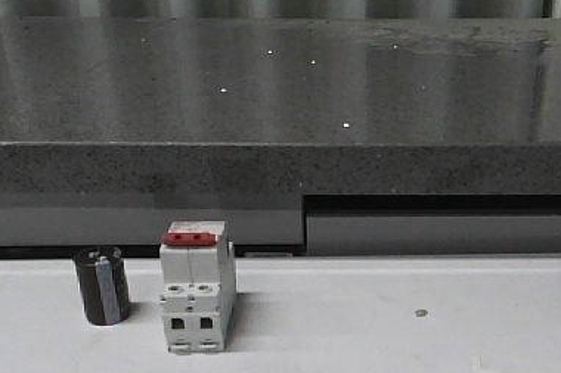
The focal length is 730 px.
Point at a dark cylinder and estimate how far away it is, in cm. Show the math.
Location: (101, 267)
Edges: (95, 246), (111, 324)
Apparent size = sqrt((111 - 95)^2 + (324 - 246)^2) = 80 px
Actual size ≈ 5.3 cm
Depth = focal length * actual size / apparent size = 730 * 5.3 / 80 = 48.4 cm
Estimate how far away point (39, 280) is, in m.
0.549
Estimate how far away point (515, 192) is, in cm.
53.9
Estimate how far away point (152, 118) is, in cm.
57.8
